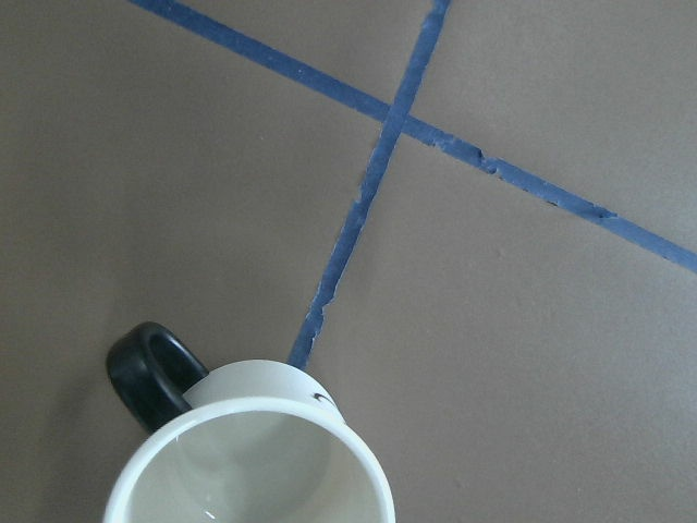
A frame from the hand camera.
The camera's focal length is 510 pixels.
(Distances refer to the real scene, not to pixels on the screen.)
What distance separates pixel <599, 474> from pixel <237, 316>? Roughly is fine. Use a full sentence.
The direct distance between pixel <599, 474> and pixel <237, 316> works out to 23 cm.
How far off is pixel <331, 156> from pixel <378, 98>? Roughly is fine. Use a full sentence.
A string stretched from pixel <378, 98> to pixel <331, 156> would measure 4 cm.
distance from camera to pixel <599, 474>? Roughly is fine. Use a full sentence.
Pixel <599, 474> appears at a camera distance of 30 cm.
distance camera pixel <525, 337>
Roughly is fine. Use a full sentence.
From the viewpoint of this photo, pixel <525, 337> is 29 cm away.
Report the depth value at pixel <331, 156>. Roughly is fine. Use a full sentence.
Measured from the camera, pixel <331, 156> is 26 cm away.
